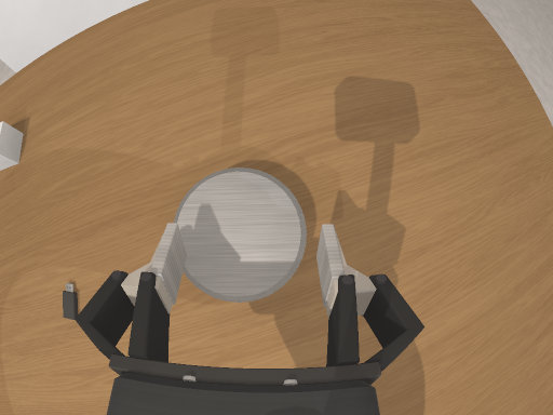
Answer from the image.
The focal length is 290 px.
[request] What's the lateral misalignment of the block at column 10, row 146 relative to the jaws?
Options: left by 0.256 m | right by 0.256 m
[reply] left by 0.256 m
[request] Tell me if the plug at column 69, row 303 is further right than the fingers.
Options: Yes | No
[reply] No
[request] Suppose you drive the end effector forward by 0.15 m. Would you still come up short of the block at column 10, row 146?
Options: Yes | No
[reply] No
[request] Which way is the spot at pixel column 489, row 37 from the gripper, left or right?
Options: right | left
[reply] right
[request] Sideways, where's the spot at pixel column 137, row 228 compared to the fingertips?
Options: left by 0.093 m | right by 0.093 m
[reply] left by 0.093 m
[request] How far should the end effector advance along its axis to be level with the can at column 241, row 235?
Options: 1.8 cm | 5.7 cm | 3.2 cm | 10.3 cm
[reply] 1.8 cm
